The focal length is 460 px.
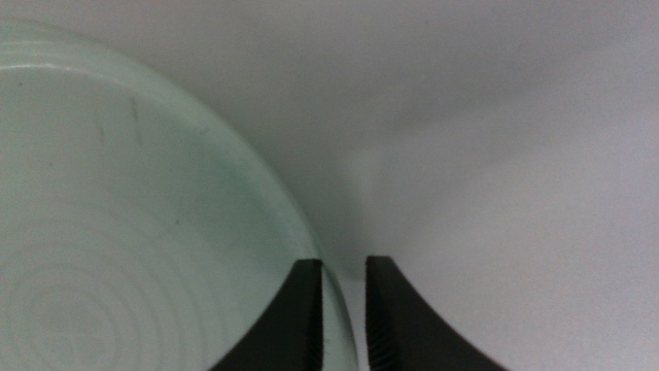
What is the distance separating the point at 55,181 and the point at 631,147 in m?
0.146

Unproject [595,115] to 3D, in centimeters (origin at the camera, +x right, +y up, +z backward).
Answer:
(6.1, 1.6, -10.5)

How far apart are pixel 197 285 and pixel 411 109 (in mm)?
75

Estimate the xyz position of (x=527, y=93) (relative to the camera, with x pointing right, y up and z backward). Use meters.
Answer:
(0.047, 0.022, -0.107)

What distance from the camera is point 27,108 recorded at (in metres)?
0.126

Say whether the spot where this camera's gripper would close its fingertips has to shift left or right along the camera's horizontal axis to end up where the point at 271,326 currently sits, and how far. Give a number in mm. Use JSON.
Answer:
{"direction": "left", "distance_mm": 17}

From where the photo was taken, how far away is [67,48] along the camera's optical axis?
12.2cm

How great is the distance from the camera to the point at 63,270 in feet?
0.443

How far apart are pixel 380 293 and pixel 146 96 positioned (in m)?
0.077

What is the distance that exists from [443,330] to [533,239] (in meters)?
0.044

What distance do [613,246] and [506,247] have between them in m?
0.024

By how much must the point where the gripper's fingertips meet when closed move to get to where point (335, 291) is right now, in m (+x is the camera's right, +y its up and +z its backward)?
(-0.004, 0.005, -0.005)

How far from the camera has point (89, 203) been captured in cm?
12.9

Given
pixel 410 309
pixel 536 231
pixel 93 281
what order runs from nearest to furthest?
pixel 410 309, pixel 536 231, pixel 93 281

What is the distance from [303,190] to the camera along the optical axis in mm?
121

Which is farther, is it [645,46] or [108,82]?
[108,82]

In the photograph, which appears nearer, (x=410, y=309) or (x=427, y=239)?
(x=410, y=309)

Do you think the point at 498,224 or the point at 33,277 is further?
the point at 33,277

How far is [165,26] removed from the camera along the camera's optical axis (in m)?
0.121

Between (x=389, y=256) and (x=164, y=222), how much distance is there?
61 mm

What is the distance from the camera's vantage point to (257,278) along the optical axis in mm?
127

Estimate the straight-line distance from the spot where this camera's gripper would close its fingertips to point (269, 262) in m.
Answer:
0.026

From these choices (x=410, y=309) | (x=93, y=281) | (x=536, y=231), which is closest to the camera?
(x=410, y=309)

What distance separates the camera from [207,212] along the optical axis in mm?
125

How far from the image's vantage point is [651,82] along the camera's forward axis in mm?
102

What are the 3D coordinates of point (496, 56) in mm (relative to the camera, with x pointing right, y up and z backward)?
(40, 30, -106)

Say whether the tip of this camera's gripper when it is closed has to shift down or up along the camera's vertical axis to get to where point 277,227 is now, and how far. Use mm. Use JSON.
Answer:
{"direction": "up", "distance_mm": 22}
